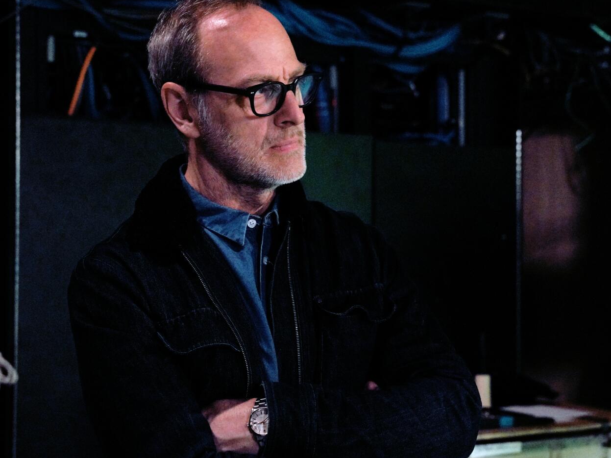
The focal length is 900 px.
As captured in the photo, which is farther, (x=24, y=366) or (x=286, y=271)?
(x=24, y=366)

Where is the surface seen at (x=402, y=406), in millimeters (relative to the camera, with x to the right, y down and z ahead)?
(153, 281, 1429)

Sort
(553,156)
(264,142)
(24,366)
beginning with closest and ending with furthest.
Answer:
(264,142) → (24,366) → (553,156)

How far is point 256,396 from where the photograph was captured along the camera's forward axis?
1.41 metres

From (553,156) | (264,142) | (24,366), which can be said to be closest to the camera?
(264,142)

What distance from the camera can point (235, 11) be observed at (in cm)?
150

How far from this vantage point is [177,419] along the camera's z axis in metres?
1.31

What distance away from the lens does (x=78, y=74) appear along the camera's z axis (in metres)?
3.15

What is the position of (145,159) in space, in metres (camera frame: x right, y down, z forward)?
(-0.55, -0.24, 3.09)

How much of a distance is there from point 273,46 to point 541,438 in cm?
208

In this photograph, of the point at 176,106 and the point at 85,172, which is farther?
the point at 85,172

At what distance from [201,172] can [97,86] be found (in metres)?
1.82

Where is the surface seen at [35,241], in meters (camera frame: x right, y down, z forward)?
(-0.87, 0.04, 2.89)

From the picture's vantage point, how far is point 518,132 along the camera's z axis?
391cm

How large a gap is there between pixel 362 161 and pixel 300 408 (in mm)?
2285

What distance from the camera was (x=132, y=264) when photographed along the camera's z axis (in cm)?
143

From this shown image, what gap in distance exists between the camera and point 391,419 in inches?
55.1

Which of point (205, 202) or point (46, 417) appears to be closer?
point (205, 202)

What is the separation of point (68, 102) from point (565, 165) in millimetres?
2400

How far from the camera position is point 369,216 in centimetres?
357

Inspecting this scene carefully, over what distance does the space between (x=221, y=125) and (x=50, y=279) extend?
1624 millimetres

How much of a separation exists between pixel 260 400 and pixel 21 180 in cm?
179

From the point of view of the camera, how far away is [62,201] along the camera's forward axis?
2.94 meters
